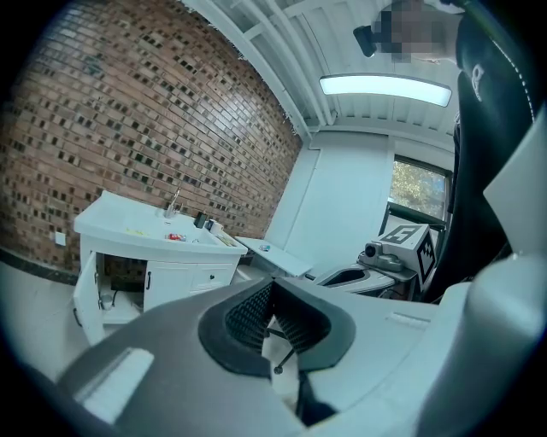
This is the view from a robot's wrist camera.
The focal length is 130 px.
1. Find a cabinet and give the pixel.
(169,285)
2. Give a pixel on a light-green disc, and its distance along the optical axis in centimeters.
I can't find the light-green disc in this picture.
